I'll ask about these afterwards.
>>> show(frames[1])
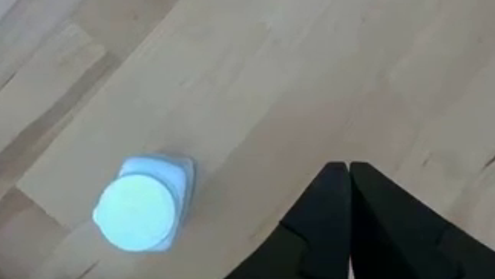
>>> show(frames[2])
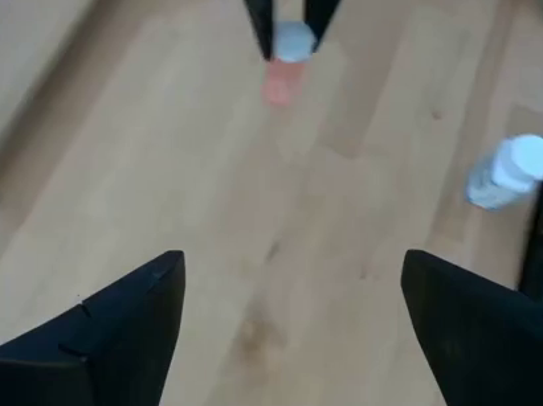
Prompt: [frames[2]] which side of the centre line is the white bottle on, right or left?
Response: Right.

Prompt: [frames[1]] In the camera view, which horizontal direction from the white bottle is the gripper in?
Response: Right.

